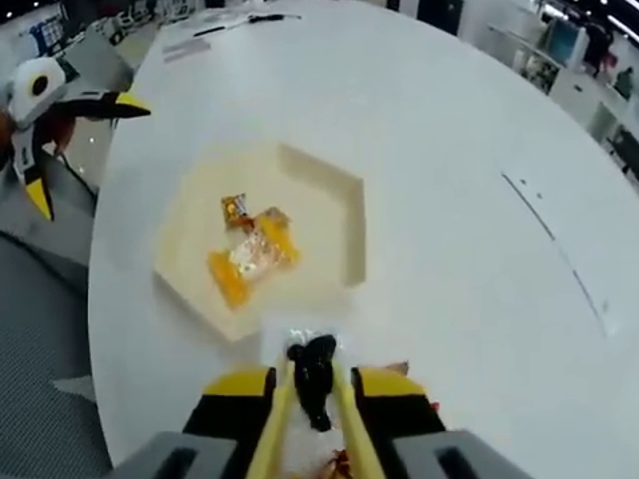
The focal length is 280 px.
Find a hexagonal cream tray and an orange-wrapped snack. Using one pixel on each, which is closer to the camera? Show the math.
Hexagonal cream tray: pixel (278, 175), depth ≈ 32.1 cm
Orange-wrapped snack: pixel (236, 268), depth ≈ 24.2 cm
Comparison: 24.2 < 32.1
Answer: orange-wrapped snack
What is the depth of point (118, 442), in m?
0.163
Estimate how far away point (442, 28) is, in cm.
180.8
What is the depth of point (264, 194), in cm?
30.7
